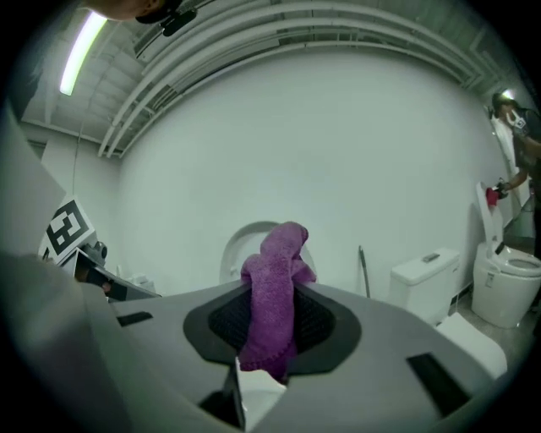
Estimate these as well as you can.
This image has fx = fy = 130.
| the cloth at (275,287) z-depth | 0.082 m |
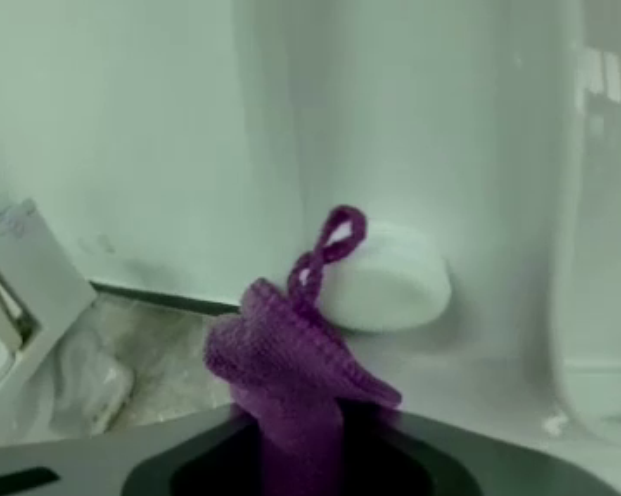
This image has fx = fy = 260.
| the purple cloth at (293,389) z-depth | 0.088 m |
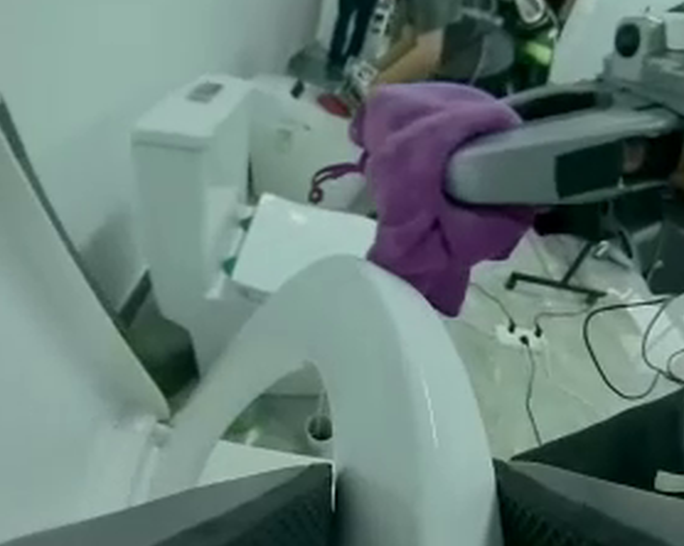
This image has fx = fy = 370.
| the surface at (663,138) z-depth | 0.109 m |
